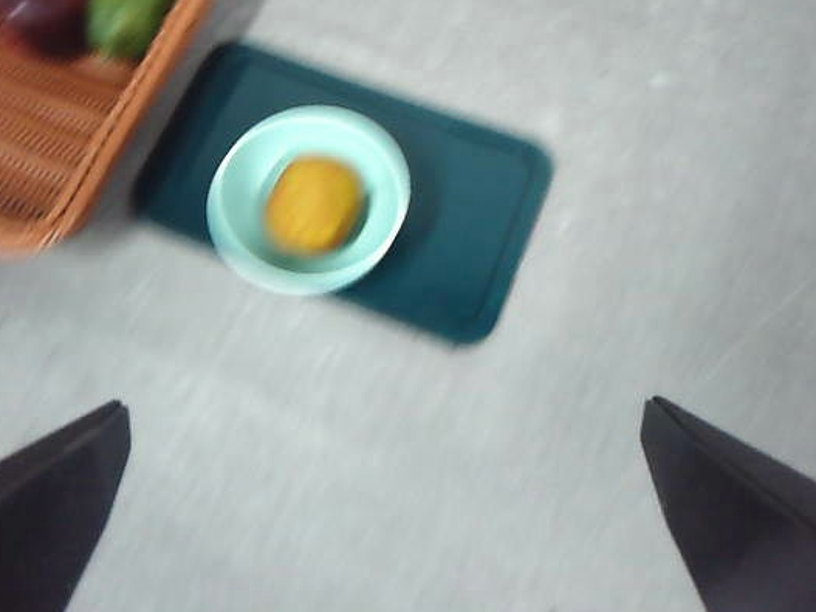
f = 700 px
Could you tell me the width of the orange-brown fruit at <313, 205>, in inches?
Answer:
Around 2.3 inches.
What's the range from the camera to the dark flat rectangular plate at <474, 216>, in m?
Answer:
Around 0.483 meters.
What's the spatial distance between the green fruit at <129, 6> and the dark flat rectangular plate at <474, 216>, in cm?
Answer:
Around 27.5 centimeters.
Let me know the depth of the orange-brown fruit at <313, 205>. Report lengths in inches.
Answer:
Around 17.3 inches.
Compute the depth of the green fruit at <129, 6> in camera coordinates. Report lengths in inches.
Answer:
Around 18.8 inches.
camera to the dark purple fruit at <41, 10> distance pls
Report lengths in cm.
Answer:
Around 47.2 centimeters.
